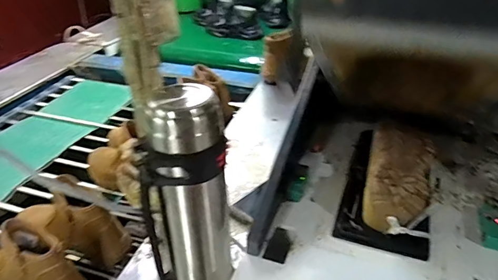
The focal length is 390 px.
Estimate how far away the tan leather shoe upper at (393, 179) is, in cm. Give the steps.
Endpoints: (402, 127), (384, 233)
Actual span ≈ 19.2 cm
Span in the image = √((402 − 384)² + (233 − 127)²) = 108 px
Depth = focal length × actual span ÷ span in the image = 390 × 19.2 ÷ 108 = 69.3 cm
